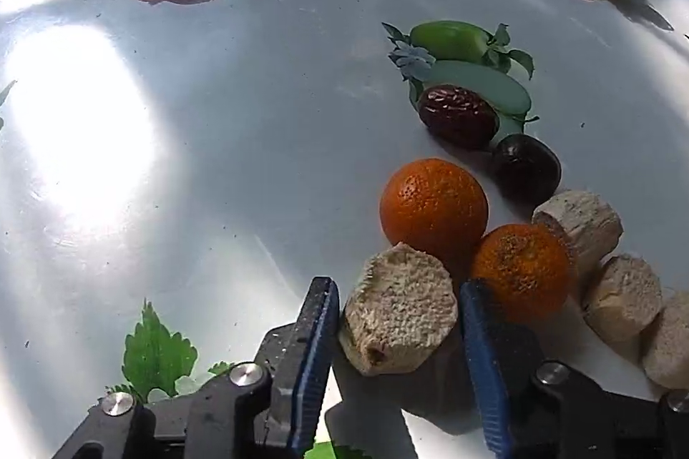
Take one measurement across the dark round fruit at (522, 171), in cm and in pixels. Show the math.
True size ≈ 2.4 cm
Edge pixels: (499, 187), (552, 151)
Size in pixels = √((552 − 499)² + (187 − 151)²) = 64 px
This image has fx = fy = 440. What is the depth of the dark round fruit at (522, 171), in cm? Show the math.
Depth = focal length × true size ÷ size in pixels = 440 × 2.4 ÷ 64 = 16.5 cm
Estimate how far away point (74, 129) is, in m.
0.144
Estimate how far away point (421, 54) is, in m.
0.204
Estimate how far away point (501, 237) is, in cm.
12.7
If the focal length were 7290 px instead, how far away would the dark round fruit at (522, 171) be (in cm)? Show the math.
Depth = focal length × true size ÷ size in pixels = 7290 × 2.4 ÷ 64 = 273.4 cm
